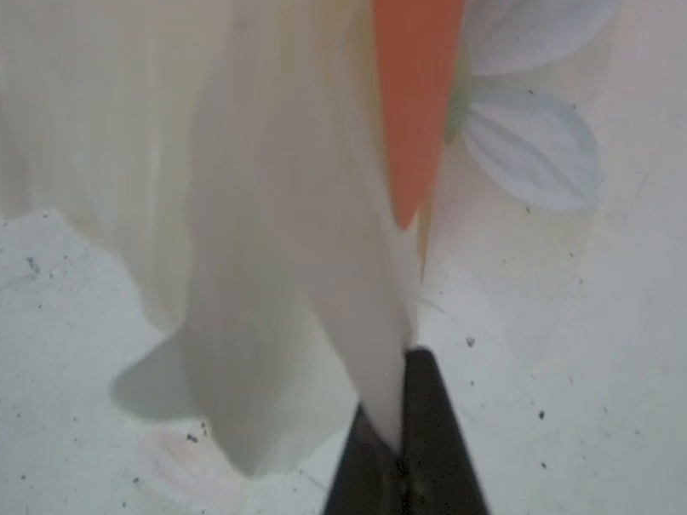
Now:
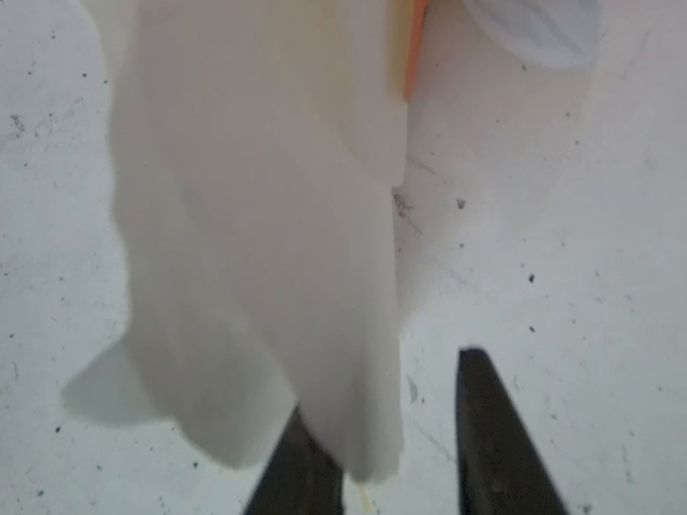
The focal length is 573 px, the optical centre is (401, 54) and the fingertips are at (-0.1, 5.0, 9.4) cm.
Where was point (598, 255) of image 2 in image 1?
[606, 392]
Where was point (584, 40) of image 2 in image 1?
[584, 183]
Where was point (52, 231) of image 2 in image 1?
[66, 372]
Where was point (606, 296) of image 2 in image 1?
[615, 432]
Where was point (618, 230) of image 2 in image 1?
[624, 366]
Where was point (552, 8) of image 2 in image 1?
[552, 153]
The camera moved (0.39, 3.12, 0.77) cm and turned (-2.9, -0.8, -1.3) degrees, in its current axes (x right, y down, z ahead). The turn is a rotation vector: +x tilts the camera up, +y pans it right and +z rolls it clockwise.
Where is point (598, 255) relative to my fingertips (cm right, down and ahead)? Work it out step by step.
In image 1: (606, 392)
Lens distortion: small, but non-square pixels can throw off triangulation
Estimated depth ≈ 16.3 cm
Right of the camera ≈ 5.6 cm
Down from the camera ≈ 5.3 cm
Offset = (right, down, depth) - fingertips = (5.6, 5.3, 16.3) - (-0.1, 5.0, 9.4) = (5.7, 0.3, 6.9) cm
Would the fingertips close on that exact spot? no
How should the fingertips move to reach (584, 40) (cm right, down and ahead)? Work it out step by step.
In image 1: (584, 183)
Lens distortion: small, but non-square pixels can throw off triangulation
Estimated depth ≈ 15.7 cm
Right of the camera = (x - centre x) · depth / focal length = (584 - 401) · 15.7 / 573 = 5.0 cm
Down from the camera = (y - centre y) · depth / focal length = (40 - 54) · 15.7 / 573 = -0.4 cm
Offset = (right, down, depth) - fingertips = (5.0, -0.4, 15.7) - (-0.1, 5.0, 9.4) = (5.1, -5.4, 6.3) cm
Would the fingertips close on that exact spot? no
